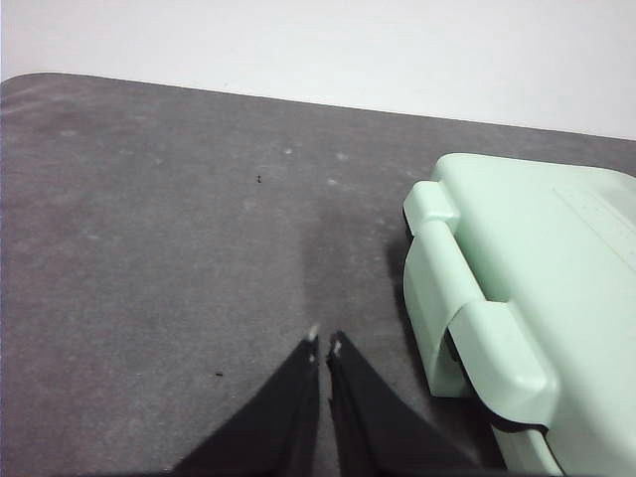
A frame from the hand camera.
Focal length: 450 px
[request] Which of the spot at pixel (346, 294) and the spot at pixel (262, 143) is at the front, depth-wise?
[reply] spot at pixel (346, 294)
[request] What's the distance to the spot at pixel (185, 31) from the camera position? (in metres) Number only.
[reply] 0.618
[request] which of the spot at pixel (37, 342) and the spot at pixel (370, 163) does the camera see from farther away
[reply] spot at pixel (370, 163)
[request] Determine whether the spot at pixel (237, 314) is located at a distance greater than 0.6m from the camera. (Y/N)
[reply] N
